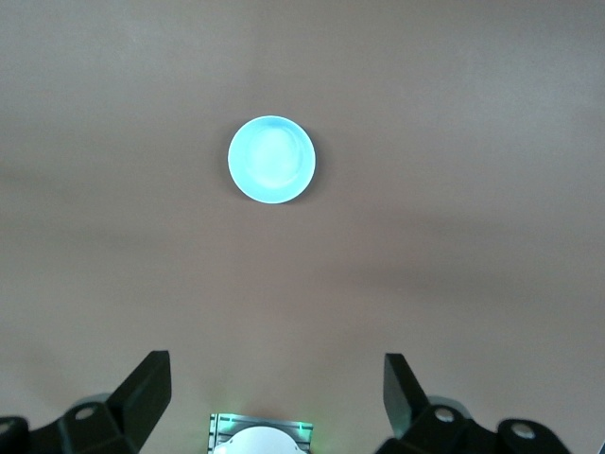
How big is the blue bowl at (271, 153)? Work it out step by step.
Physical size: about 12.0 cm
Opposite edges: (271, 115), (271, 202)
Apparent size = 202 - 115 = 87 px
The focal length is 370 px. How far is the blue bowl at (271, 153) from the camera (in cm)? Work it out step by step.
Distance from the camera = focal length * physical size / apparent size = 370 * 12.0 / 87 = 51.0 cm
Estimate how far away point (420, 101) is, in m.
0.52
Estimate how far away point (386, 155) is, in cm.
54.3
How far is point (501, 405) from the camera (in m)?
0.68
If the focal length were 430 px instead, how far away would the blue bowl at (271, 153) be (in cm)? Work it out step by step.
Distance from the camera = focal length * physical size / apparent size = 430 * 12.0 / 87 = 59.3 cm
